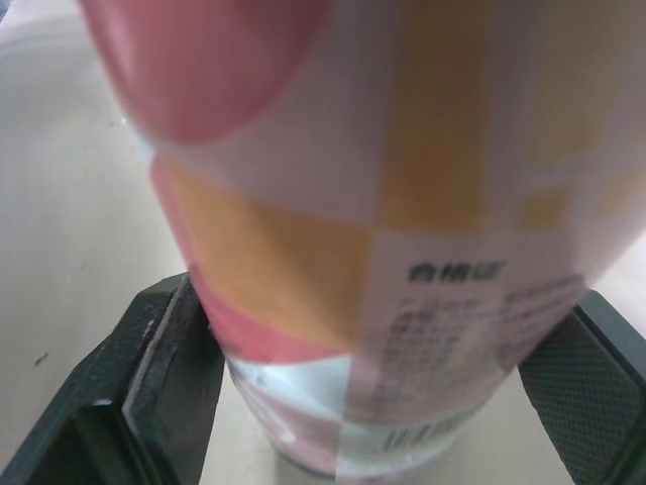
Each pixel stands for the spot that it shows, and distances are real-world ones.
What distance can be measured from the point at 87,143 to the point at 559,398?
0.651ft

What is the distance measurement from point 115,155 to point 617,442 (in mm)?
190

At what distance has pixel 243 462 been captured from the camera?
0.084m

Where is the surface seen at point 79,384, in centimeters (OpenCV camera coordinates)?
(-3.5, 2.0, 5.6)

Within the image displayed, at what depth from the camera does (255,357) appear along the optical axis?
0.200 ft

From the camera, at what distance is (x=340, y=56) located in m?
0.043

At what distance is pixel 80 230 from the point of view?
0.143 m

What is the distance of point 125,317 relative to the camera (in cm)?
6.5

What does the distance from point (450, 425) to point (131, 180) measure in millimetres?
148

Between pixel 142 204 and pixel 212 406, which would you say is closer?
pixel 212 406

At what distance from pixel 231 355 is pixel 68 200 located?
0.414 ft

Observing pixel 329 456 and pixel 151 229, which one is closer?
pixel 329 456

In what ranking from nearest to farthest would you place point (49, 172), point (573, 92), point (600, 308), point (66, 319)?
point (573, 92) < point (600, 308) < point (66, 319) < point (49, 172)

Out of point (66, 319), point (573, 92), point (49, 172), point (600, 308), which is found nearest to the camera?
point (573, 92)

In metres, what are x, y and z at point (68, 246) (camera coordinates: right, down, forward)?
(-0.090, 0.001, 0.138)

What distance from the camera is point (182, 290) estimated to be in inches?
2.75

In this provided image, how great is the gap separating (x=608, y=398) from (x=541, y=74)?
0.164ft

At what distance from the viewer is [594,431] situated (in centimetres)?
6.3

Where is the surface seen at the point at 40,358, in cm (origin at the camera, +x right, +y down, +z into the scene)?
(-8.0, 3.3, 11.1)

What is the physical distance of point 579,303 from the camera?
69 mm

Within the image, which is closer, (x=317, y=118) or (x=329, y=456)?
(x=317, y=118)

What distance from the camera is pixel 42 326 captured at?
117 mm
